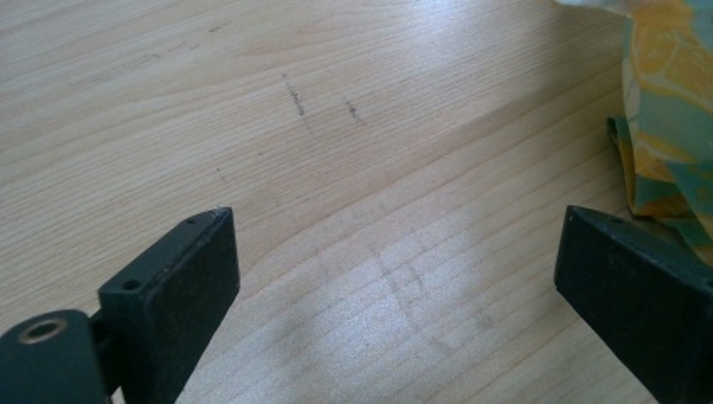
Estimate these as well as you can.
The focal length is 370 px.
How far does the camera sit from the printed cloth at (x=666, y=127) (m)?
The printed cloth at (x=666, y=127) has a depth from the camera of 0.120 metres.
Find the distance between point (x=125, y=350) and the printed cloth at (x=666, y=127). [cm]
The Euclidean distance from point (x=125, y=350) to the printed cloth at (x=666, y=127) measures 16.1 centimetres.
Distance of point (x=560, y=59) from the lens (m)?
Seen from the camera, point (x=560, y=59) lies at a depth of 0.167 metres.
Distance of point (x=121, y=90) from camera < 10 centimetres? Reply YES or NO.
NO
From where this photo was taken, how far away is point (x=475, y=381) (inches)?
From where the picture was taken, point (x=475, y=381) is about 4.4 inches away.
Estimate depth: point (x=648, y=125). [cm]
Point (x=648, y=125) has a depth from the camera of 12.4 centimetres.
